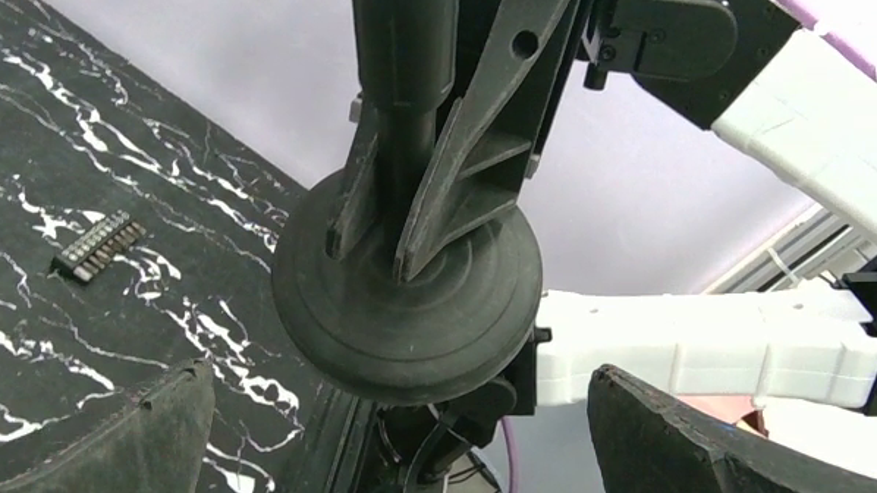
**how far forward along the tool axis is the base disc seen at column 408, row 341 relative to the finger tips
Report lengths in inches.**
~2.2 inches

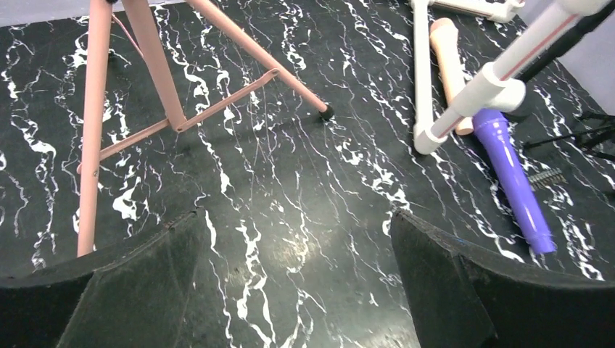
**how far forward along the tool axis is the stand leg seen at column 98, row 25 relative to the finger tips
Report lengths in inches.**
~5.5 inches

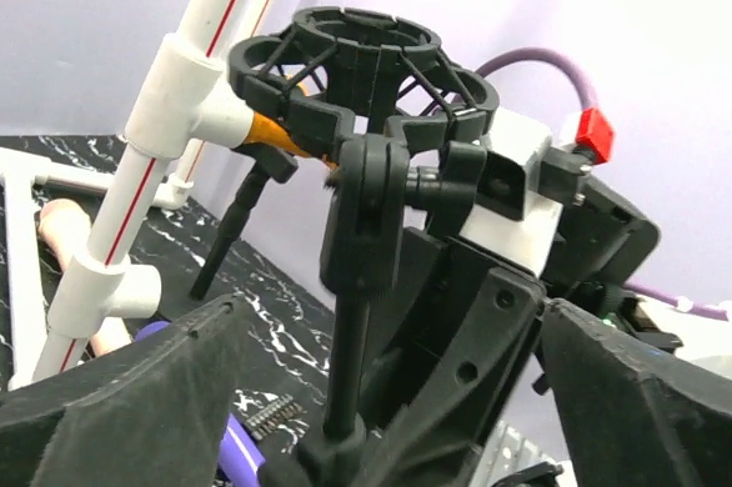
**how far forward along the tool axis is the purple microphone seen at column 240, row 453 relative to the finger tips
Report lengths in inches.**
~3.0 inches

